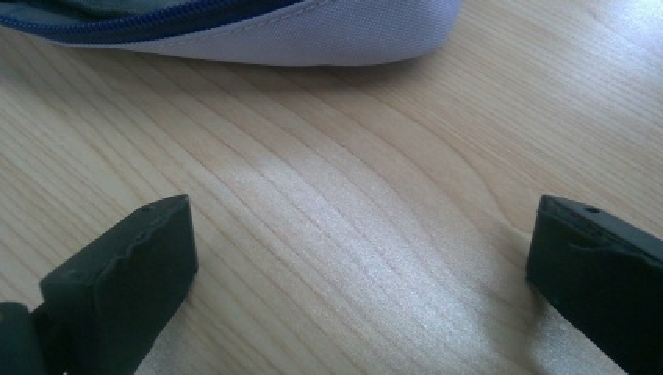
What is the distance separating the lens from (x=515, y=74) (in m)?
0.127

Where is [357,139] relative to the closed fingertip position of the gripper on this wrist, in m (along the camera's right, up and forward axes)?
(0.000, 0.025, 0.002)

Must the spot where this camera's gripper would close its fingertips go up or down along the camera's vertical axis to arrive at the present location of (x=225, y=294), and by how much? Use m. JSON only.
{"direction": "down", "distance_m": 0.021}

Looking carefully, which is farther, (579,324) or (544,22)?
(544,22)

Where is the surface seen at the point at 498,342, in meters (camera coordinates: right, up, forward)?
(0.043, -0.040, 0.086)

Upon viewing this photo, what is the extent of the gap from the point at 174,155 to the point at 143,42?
35 mm

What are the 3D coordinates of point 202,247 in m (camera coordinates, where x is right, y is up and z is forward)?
(-0.037, -0.017, 0.098)

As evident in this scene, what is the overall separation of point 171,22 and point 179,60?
1.76 inches

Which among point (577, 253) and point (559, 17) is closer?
point (577, 253)

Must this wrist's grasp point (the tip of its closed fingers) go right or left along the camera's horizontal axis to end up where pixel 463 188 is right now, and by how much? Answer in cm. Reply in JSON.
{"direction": "right", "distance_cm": 3.3}

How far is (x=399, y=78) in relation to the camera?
12.7 cm

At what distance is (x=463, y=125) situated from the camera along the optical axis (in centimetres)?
11.7

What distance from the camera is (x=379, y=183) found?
0.351 ft

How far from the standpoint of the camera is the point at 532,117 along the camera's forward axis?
118 millimetres

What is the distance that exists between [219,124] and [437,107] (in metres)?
0.077

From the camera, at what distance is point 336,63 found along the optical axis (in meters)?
0.113

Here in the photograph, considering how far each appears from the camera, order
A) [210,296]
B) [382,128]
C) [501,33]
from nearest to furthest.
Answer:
[210,296]
[382,128]
[501,33]

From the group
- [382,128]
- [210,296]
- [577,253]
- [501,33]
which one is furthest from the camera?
[501,33]

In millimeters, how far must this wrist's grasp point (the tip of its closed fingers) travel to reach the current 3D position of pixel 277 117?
43

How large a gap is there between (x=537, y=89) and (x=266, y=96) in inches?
3.91

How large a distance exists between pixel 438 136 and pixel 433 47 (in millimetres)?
31

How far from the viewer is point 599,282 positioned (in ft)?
0.215

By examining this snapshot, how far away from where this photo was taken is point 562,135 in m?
0.115

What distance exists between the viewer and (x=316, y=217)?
102 millimetres

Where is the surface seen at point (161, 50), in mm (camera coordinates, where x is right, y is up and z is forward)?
(-52, 43, 105)

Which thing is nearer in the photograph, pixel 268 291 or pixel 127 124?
pixel 268 291

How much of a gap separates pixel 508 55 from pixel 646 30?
0.060 meters
